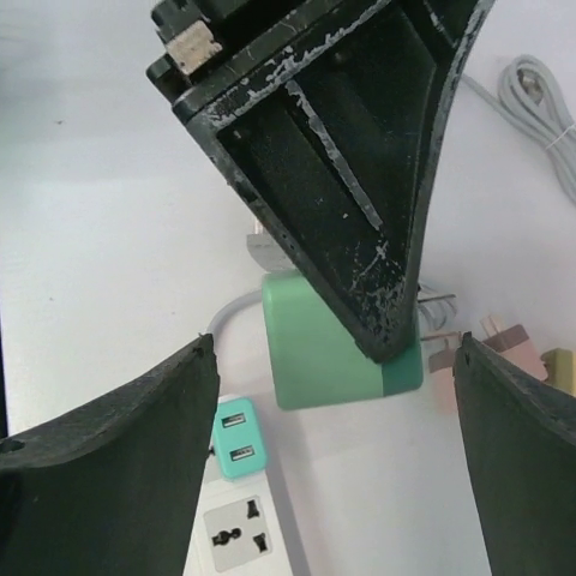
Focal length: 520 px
Prompt: Name the side of the green USB charger plug at [325, 375] where the white power strip at [238, 543] isn't, left or right.
A: left B: right
Response: B

Prompt: If the photo were rotated 90 degrees clockwise, would the green USB charger plug at [325, 375] appear above or below the white power strip at [238, 543]?
A: above B: below
Response: B

